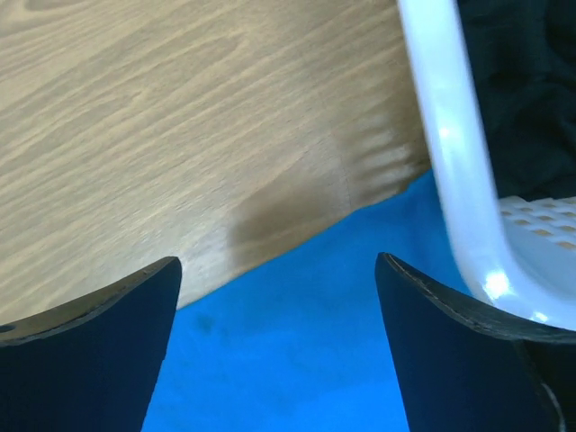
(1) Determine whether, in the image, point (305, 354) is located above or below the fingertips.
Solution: below
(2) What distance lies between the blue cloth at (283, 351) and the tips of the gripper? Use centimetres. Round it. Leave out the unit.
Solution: 8
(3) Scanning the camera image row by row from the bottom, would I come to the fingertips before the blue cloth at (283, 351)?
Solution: no
